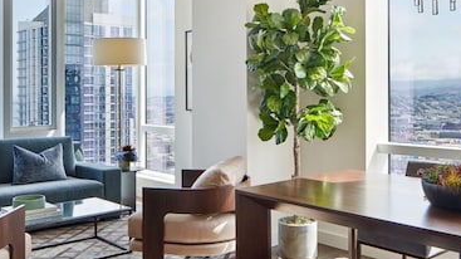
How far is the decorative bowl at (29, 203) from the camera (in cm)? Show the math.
Endpoints: (12, 203), (46, 201)
True size ≈ 26.7 cm
Size in pixels = √((46 − 12)² + (203 − 201)²) = 34 px
Focal length ≈ 550 px
Distance from the camera = focal length × true size / size in pixels = 550 × 26.7 / 34 = 431.9 cm
